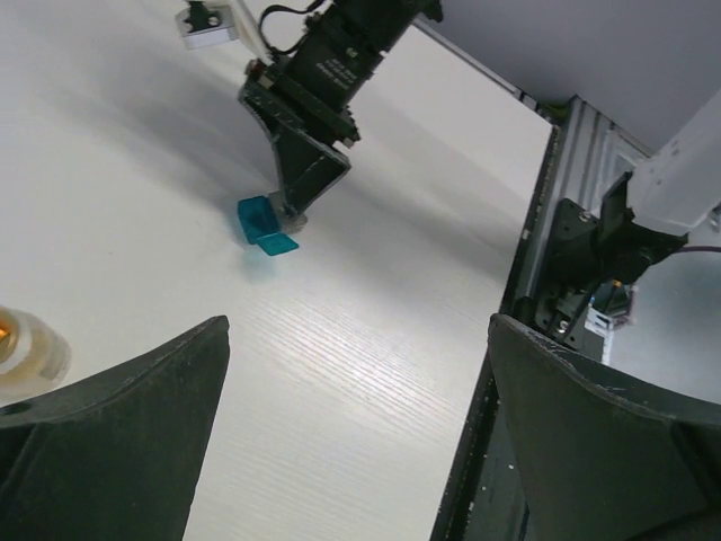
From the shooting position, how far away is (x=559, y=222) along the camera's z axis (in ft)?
1.820

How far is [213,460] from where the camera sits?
340mm

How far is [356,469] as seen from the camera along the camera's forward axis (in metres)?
0.377

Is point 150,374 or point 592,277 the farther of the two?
point 592,277

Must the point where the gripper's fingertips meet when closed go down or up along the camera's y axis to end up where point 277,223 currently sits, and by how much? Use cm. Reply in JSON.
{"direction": "up", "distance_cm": 6.4}

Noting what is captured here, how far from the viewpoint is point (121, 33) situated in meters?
0.435

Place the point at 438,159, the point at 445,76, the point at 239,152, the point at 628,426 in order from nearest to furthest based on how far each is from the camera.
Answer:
the point at 628,426 < the point at 239,152 < the point at 438,159 < the point at 445,76

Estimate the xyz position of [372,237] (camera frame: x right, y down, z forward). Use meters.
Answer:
(0.008, -0.038, 0.461)

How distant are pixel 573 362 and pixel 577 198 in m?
0.572

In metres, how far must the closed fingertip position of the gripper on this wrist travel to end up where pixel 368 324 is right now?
0.279

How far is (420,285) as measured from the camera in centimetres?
46.4

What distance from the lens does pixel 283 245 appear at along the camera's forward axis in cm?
37.7

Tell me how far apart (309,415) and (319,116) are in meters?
0.246

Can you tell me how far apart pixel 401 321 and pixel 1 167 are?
1.209 feet

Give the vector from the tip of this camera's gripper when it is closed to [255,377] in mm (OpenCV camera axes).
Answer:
(-91, 70, 223)

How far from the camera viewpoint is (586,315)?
0.523 m

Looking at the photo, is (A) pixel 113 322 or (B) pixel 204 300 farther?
(B) pixel 204 300

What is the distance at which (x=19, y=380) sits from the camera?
0.262 meters

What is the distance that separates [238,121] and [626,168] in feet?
1.877

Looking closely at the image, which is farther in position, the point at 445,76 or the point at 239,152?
the point at 445,76

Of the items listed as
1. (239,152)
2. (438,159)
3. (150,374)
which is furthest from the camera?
(438,159)

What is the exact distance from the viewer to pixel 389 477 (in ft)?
1.263

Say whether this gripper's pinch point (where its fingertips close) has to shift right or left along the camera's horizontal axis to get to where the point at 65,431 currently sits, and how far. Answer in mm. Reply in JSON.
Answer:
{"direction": "left", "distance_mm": 45}

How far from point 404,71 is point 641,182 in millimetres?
313

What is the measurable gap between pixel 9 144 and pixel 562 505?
18.10 inches

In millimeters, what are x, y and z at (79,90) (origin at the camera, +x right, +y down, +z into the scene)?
(-261, -168, 399)

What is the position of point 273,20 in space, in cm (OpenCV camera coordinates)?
(-10.7, -29.6, 51.1)
